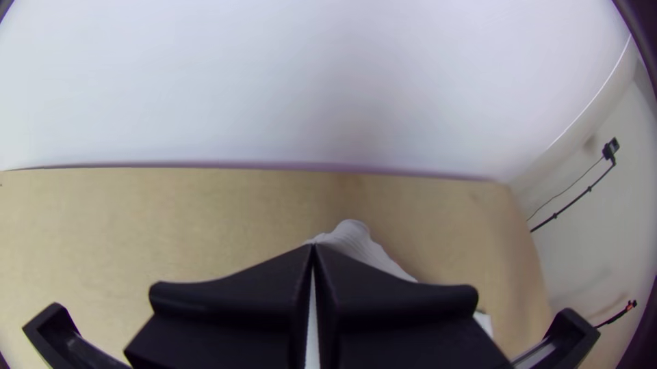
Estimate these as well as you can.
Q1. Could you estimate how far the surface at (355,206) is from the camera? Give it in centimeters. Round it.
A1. 31 centimeters

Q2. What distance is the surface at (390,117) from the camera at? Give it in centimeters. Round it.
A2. 27 centimeters

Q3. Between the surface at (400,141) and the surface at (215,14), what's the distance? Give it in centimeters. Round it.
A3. 28 centimeters

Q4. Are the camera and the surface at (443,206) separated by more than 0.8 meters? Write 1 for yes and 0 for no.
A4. 0

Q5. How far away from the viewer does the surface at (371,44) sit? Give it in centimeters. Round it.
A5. 18 centimeters

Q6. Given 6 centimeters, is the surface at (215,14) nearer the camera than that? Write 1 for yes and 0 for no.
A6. 0

